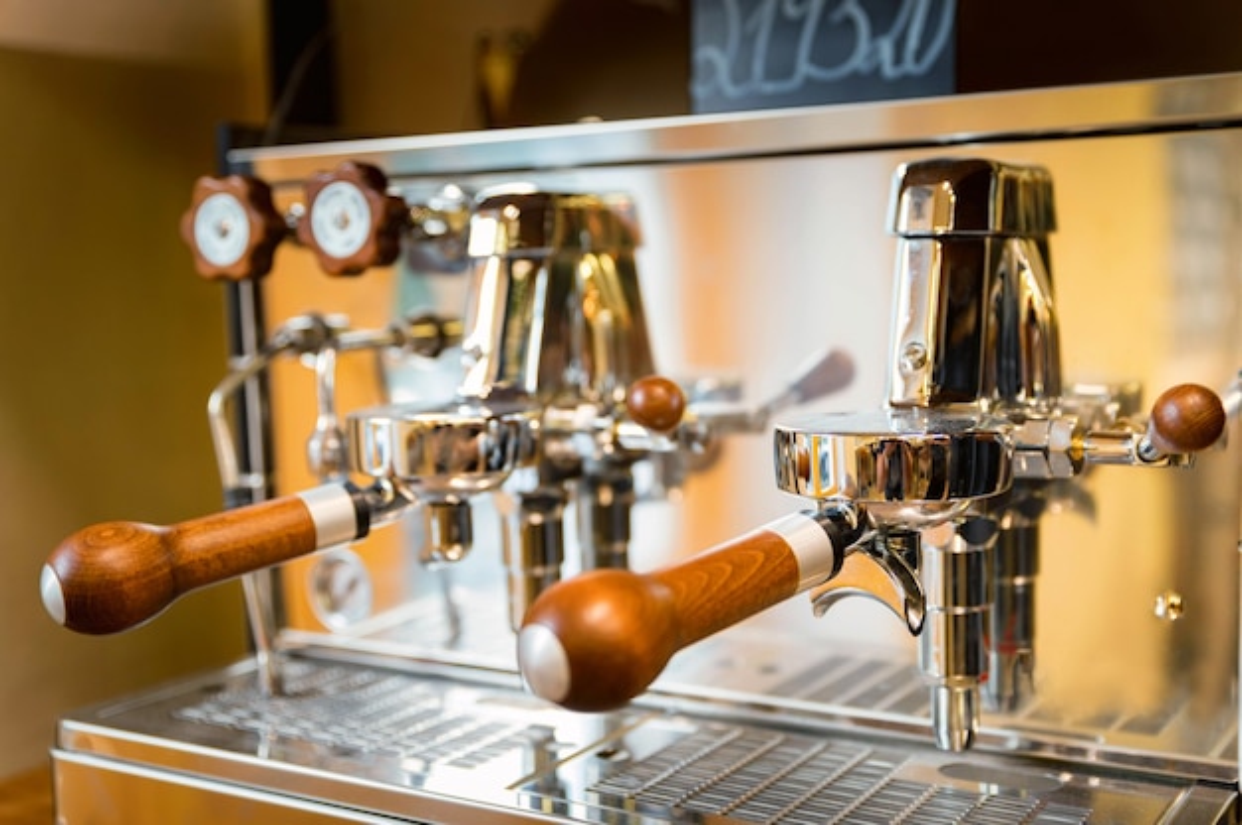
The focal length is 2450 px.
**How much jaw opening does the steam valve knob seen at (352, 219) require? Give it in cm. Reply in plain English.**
The steam valve knob seen at (352, 219) has a width of 5 cm.

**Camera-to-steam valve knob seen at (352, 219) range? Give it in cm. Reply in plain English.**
Seen from the camera, the steam valve knob seen at (352, 219) lies at a depth of 120 cm.

